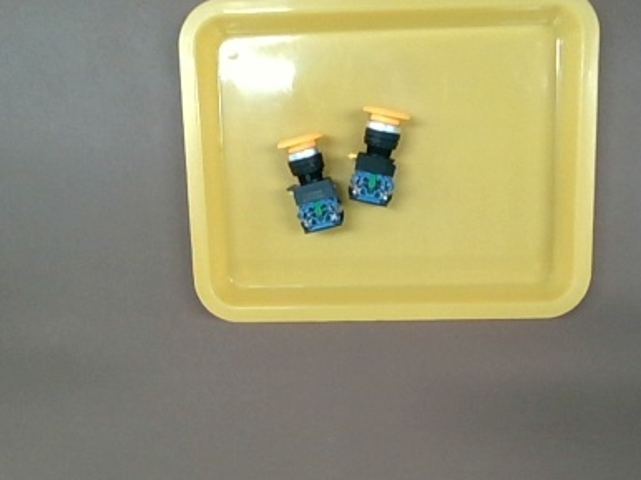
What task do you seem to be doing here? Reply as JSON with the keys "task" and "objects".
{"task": "picking or sorting parts in a tray", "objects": ["push-button switches", "yellow tray"]}
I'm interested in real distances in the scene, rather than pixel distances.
The spot at pixel (196, 459) and the spot at pixel (620, 47): distance? Answer in a sentence.
The Euclidean distance from the spot at pixel (196, 459) to the spot at pixel (620, 47) measures 523 mm.
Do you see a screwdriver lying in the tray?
No, there isn't one.
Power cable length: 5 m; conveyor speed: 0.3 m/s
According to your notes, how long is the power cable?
The power cable is 5 m long.
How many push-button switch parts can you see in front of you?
There are two of them.
